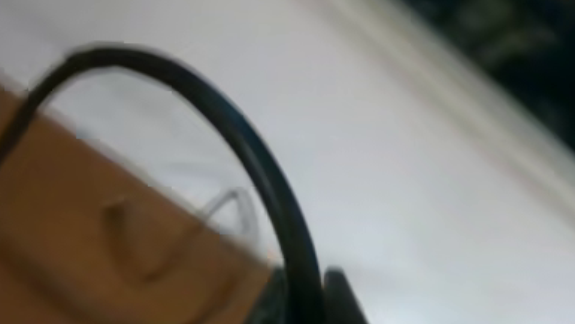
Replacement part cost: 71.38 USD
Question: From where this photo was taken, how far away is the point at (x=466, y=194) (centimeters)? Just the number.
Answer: 49.7

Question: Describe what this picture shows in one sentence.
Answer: A black cable-like curve arches in front of a blurry white surface, with a brown area at the lower left and a dark area at the upper right.

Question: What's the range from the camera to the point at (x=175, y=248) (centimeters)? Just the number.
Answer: 63.6

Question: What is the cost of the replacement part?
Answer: The replacement part costs 71.38 USD.

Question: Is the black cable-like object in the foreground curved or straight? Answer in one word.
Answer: Curved

